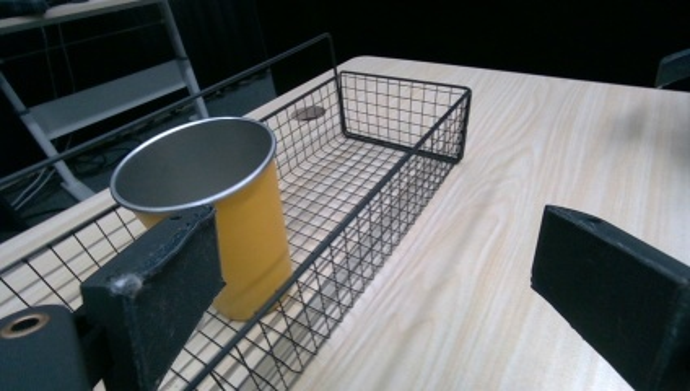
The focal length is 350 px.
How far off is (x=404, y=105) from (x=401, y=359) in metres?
0.357

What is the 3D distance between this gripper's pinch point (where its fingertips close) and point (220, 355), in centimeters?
7.9

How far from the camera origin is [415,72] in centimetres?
57.7

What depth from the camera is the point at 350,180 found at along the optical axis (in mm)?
353

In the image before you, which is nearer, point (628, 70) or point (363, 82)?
point (363, 82)

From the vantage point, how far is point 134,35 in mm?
1824

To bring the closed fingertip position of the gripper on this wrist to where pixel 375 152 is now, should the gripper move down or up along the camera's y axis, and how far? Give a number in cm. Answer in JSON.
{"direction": "up", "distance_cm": 5.5}

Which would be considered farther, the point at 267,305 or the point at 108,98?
the point at 108,98

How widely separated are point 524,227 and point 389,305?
131 mm

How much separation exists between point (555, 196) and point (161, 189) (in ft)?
1.014

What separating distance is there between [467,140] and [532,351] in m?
0.244

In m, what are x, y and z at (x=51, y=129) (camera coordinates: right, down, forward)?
(-1.354, -0.305, 1.614)

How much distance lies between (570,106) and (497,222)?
248mm

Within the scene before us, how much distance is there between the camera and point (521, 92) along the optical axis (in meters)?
0.480

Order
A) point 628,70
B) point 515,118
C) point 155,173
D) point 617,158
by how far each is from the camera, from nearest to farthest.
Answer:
point 155,173 → point 617,158 → point 515,118 → point 628,70

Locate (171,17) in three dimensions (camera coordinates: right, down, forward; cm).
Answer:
(-83.7, -86.1, 169.2)

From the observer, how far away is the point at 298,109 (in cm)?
50.9

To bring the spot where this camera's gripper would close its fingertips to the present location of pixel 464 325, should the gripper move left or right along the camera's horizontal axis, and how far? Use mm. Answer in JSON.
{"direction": "right", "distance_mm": 65}

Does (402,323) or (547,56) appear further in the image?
(547,56)

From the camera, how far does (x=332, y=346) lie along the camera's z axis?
21.8cm

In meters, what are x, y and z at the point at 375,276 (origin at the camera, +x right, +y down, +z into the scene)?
(0.022, 0.059, 0.258)

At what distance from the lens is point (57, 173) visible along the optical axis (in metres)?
1.755

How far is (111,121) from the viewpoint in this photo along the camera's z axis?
6.699 ft

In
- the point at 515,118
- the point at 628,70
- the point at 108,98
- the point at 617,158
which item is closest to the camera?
the point at 617,158

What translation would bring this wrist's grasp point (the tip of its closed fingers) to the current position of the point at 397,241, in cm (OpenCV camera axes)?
(3.2, 2.9, 16.8)

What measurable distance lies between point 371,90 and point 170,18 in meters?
1.618

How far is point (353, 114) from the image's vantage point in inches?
18.73
